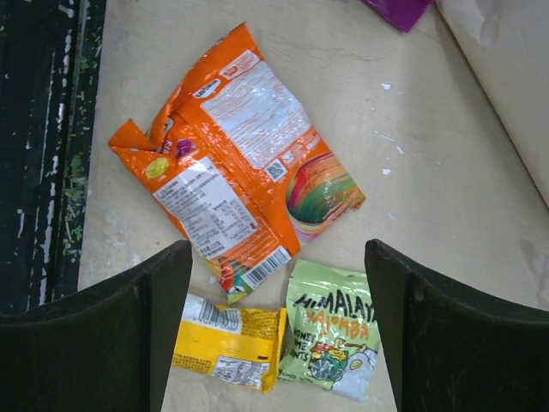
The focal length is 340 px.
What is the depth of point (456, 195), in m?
0.289
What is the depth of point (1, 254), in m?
0.235
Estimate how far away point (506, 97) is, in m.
0.263
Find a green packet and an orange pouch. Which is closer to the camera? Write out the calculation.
Green packet: at (332, 349), depth ≈ 25.6 cm
Orange pouch: at (233, 159), depth ≈ 22.0 cm
Depths: 22.0 < 25.6
Answer: orange pouch
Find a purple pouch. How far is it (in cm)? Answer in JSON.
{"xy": [401, 13], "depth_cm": 26.9}
